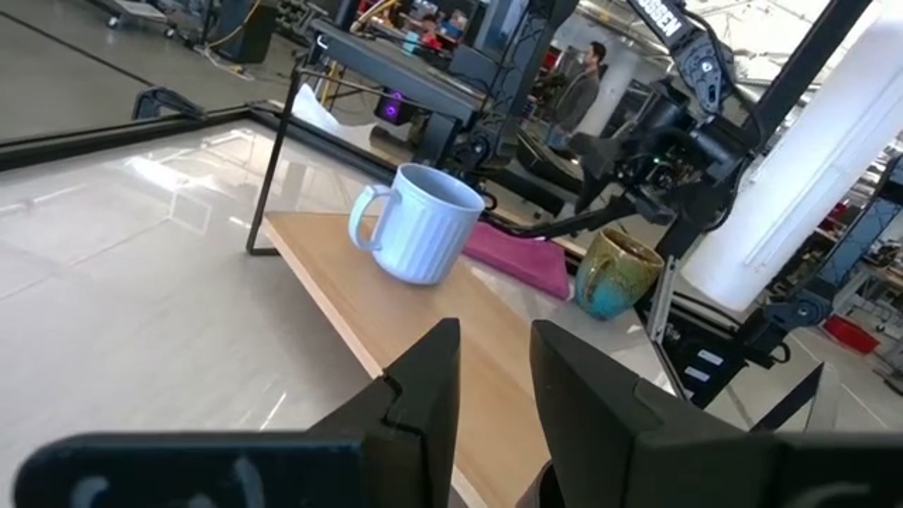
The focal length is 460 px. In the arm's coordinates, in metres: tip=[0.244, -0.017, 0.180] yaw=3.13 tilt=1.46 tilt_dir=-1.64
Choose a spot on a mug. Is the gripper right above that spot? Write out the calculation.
Mug: at (433, 206)
Where the gripper would land: below the picture
Gap right in the picture ≈ 0.002 m
Gap up in the picture ≈ 0.269 m
Picture right, in the arm's axes = (cos(yaw), sin(yaw)) = (cos(3.13), sin(3.13)) = (-1.000, 0.012)
Picture up, in the arm's axes = (-sin(yaw), cos(yaw)) = (-0.012, -1.000)
Move = gap right × picture right + gap up × picture up = 0.002 × (-1.000, 0.012) + 0.269 × (-0.012, -1.000) = (-0.005, -0.269) m
New position = tip + move = (0.244, -0.017) + (-0.005, -0.269) = (0.239, -0.286) m
Length of the move = √((-0.005)² + (-0.269)²) = 0.269 m
Lined up (within 0.02 m)? 0.269 ≥ 0.02, so no
